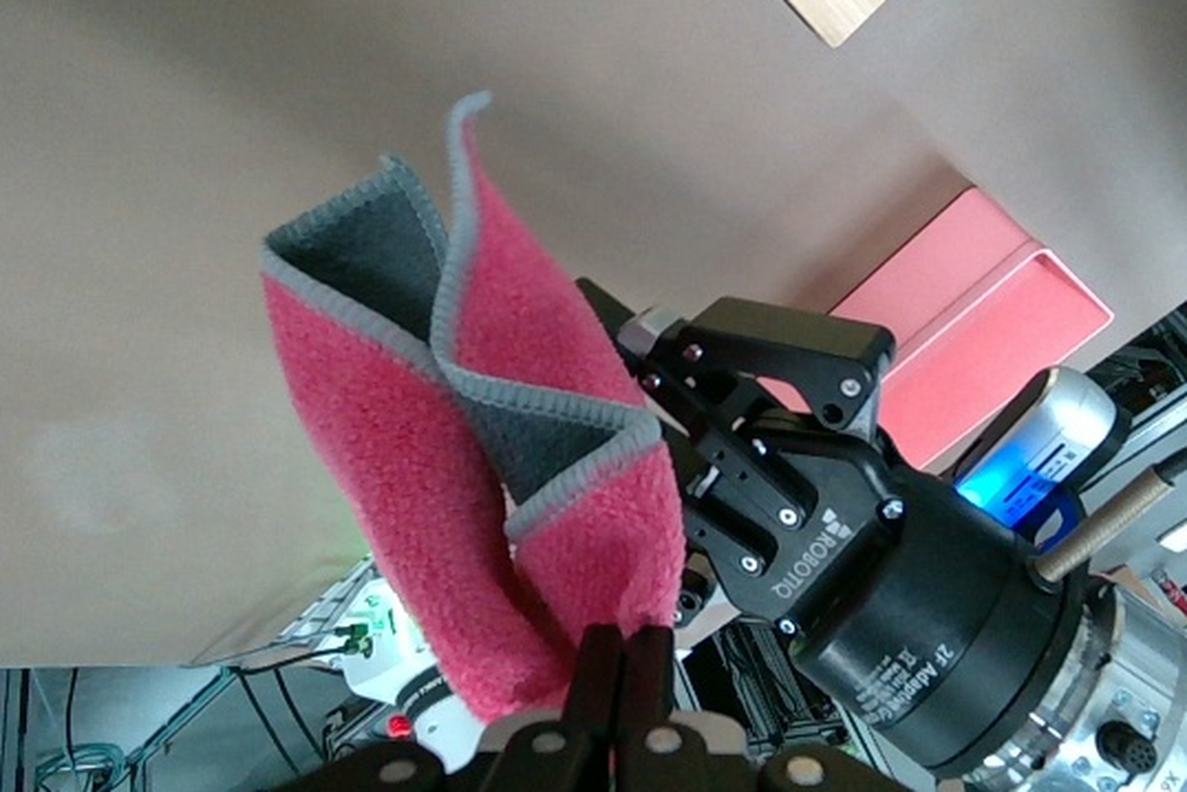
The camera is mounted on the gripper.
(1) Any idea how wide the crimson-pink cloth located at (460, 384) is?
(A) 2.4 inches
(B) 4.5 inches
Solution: A
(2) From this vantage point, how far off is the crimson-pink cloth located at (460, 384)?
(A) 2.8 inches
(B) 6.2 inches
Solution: B
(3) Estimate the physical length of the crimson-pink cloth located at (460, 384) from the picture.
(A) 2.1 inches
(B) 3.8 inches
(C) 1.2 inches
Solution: B
